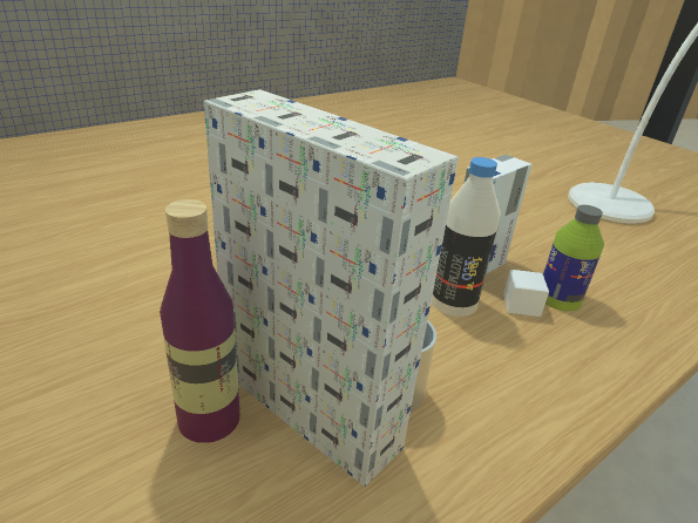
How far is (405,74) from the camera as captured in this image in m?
1.704

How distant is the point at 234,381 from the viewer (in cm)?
48.1

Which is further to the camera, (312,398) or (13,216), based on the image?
(13,216)

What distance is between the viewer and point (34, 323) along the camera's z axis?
0.619 meters

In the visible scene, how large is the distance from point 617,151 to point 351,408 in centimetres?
114.1

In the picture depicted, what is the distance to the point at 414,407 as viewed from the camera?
0.543 m

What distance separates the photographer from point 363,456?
449 mm

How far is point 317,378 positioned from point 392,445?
0.097m

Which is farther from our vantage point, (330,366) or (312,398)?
(312,398)

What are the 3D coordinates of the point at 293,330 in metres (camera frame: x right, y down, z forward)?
(-0.047, 0.059, 0.448)

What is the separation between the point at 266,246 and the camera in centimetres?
42.9

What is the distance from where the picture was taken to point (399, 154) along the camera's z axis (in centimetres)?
34.2

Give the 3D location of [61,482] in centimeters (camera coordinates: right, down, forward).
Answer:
(-24.7, 19.0, 45.0)

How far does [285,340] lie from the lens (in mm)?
463

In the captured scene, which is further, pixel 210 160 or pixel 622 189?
pixel 622 189

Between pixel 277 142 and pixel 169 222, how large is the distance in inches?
3.95

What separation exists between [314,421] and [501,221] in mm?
405
